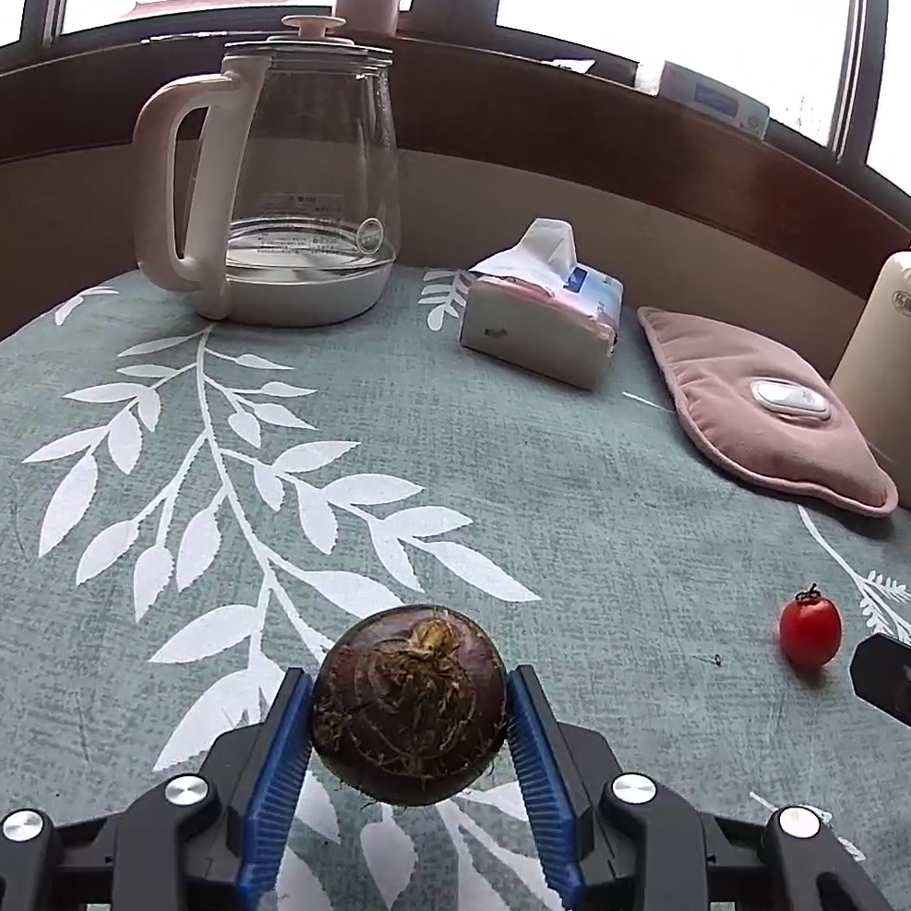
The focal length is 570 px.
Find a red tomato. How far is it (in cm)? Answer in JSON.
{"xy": [808, 620], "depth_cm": 18.2}
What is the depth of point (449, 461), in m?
0.24
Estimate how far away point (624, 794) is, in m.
0.07
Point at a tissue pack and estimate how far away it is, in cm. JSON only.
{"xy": [541, 312], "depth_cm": 31.5}
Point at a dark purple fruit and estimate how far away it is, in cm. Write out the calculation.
Location: (413, 687)
Edges: (313, 705), (506, 705)
Size in the image = 506 - 313 = 193 px
Real size ~ 3.9 cm
Depth = focal length * real size / size in the image = 570 * 3.9 / 193 = 11.5 cm
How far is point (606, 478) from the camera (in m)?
0.25
